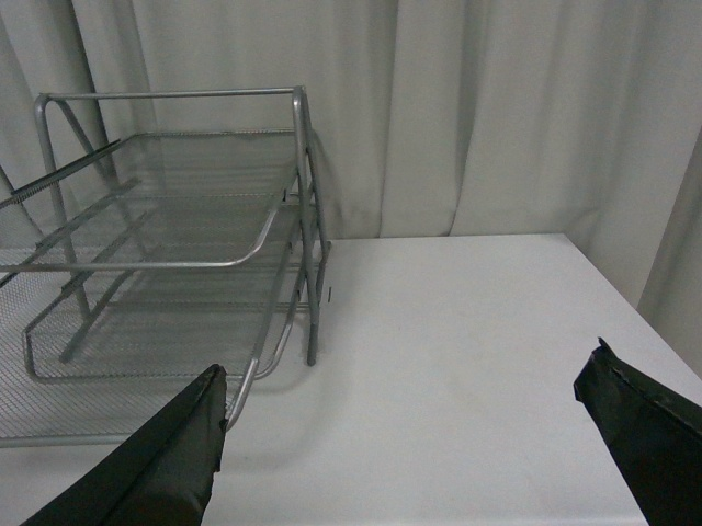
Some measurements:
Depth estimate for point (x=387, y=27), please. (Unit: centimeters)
55.6 centimeters
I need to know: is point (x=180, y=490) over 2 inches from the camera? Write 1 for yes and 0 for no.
1
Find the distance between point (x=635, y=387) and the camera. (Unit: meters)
0.082 meters
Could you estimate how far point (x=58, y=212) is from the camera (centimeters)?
45.3 centimeters
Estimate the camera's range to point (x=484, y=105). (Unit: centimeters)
58.6 centimeters
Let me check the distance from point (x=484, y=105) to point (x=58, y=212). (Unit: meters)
0.528 meters
